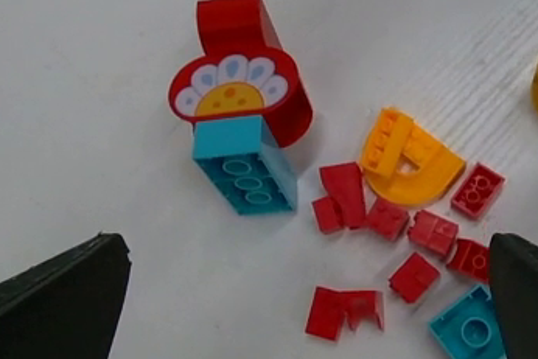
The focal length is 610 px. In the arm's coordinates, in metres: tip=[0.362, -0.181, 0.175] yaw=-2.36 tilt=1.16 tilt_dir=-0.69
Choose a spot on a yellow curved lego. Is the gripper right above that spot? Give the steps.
Yellow curved lego: pixel (409, 168)
Spot straight below the gripper: (387, 294)
Gap right in the image ≈ 0.013 m
Gap up in the image ≈ 0.063 m
Image right, in the arm's axes = (cos(yaw), sin(yaw)) = (cos(-2.36), sin(-2.36)) = (-0.710, -0.704)
Image up, in the arm's axes = (-sin(yaw), cos(yaw)) = (0.704, -0.710)
Move = gap right × image right + gap up × image up = 0.013 × (-0.710, -0.704) + 0.063 × (0.704, -0.710) = (0.035, -0.054) m
Goal = tip + move = (0.362, -0.181) + (0.035, -0.054) = (0.397, -0.235) m
Length of the move = √(0.035² + (-0.054)²) = 0.064 m
Lined up (within 0.02 m)? 0.064 ≥ 0.02, so no
